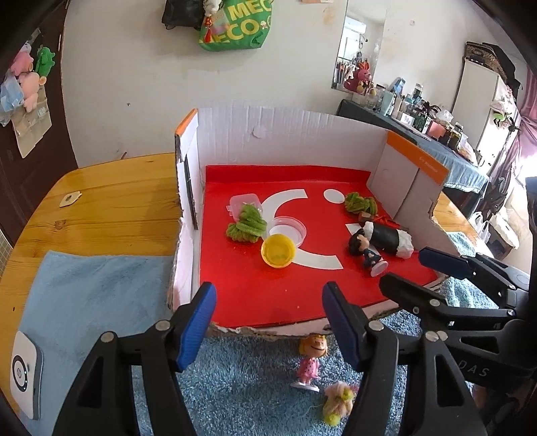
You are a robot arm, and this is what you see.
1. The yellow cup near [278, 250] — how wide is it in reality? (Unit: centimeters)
3.0 centimeters
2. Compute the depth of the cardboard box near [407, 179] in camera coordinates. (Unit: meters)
0.234 meters
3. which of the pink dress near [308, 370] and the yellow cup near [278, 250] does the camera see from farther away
The yellow cup
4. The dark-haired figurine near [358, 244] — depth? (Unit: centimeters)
20.0 centimeters
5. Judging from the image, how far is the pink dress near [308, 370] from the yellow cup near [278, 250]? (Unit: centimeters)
10.4 centimeters
